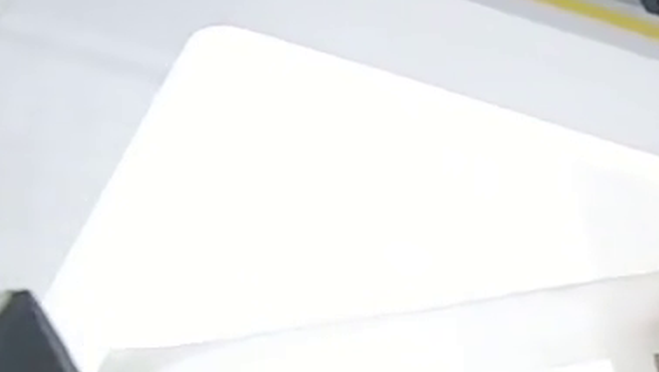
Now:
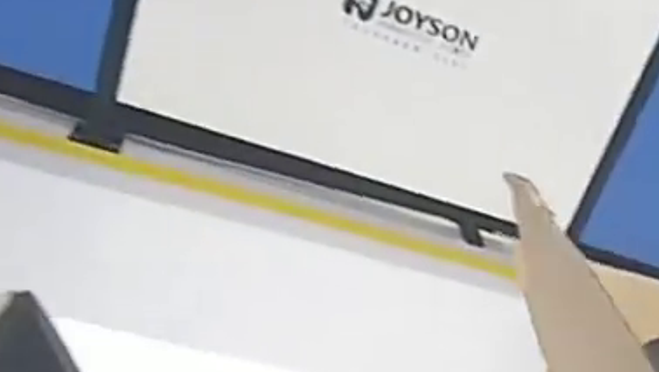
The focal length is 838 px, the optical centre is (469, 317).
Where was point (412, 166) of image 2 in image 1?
out of view
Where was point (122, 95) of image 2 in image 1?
out of view
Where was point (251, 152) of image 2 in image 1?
out of view
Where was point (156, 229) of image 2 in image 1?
out of view
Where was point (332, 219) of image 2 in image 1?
out of view
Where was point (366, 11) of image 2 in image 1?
out of view
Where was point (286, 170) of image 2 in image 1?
out of view
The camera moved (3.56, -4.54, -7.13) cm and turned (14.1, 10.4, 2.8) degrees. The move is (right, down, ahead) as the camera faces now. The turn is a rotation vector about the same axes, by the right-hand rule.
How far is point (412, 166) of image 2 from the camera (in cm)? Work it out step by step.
Match in image 1: out of view, so can't triangulate
Depth by eye ≈ 260.2 cm
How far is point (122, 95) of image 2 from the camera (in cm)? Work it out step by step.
Match in image 1: out of view, so can't triangulate
Depth by eye ≈ 231.7 cm
